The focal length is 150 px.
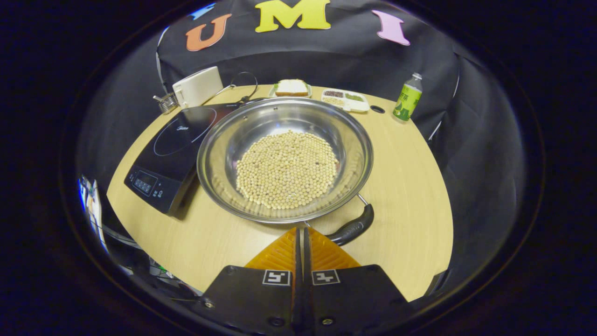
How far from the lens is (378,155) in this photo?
0.305 metres

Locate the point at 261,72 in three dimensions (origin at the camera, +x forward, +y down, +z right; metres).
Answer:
(0.588, -0.569, -0.189)

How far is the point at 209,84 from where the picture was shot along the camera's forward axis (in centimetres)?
45.7

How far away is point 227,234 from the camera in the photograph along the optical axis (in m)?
0.200

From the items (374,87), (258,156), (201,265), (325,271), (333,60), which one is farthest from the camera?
(374,87)

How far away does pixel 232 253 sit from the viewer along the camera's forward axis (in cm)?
18.1

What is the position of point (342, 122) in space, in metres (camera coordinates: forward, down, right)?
(0.263, -0.106, 0.080)

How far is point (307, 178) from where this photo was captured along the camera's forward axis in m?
0.249

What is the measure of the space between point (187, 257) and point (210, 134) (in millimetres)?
255

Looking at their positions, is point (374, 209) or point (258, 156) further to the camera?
point (258, 156)

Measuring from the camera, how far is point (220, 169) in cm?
23.3

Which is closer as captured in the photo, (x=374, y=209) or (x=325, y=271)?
(x=325, y=271)

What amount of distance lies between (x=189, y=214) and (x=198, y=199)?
0.133 ft

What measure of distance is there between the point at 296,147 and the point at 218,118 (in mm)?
214

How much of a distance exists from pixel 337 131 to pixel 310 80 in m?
0.543

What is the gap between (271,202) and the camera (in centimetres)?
22.0

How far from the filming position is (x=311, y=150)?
0.931 ft

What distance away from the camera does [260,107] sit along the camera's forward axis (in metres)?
0.285

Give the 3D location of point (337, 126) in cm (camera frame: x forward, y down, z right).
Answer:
(27.2, -9.8, 7.3)

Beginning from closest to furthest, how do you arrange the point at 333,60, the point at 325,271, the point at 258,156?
the point at 325,271
the point at 258,156
the point at 333,60

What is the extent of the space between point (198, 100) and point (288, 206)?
58.2 cm

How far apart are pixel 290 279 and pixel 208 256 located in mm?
197

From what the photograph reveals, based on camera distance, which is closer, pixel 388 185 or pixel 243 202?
pixel 243 202
